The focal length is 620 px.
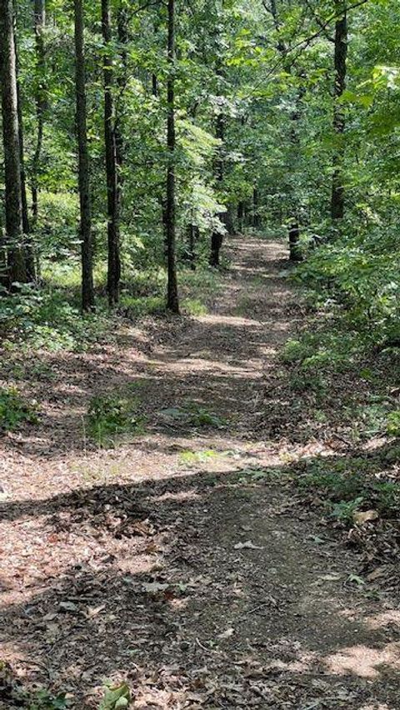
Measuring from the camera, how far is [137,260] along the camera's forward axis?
82.2ft

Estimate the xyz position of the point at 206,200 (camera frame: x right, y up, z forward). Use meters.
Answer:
(0.21, 5.18, 20.88)

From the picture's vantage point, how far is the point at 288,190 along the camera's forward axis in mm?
27297

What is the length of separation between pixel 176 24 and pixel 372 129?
20306mm

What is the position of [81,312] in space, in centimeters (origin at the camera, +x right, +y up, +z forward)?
(-316, 113, 1661)

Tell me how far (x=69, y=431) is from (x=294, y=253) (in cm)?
2541

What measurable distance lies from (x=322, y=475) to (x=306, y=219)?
20.1 meters

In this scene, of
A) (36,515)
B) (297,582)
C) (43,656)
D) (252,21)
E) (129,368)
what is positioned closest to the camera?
(43,656)

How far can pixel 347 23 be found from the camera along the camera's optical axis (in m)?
18.9

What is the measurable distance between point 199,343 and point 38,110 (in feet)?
35.5

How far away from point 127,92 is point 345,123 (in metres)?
5.94

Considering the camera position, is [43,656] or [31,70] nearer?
[43,656]

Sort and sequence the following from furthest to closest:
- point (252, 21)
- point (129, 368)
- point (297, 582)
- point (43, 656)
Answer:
point (252, 21) > point (129, 368) > point (297, 582) > point (43, 656)

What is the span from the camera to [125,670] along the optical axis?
4.42m

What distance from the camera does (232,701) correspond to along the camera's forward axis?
13.6ft

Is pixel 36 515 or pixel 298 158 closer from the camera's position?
pixel 36 515

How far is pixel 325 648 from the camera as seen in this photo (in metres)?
4.71

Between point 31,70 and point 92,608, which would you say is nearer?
point 92,608

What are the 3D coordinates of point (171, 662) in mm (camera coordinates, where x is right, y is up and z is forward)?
(-208, -2236, 4531)

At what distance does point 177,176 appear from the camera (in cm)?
1991

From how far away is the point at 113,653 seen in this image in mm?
4613

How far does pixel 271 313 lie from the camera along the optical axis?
22.0m

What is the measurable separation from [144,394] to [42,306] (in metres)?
4.17
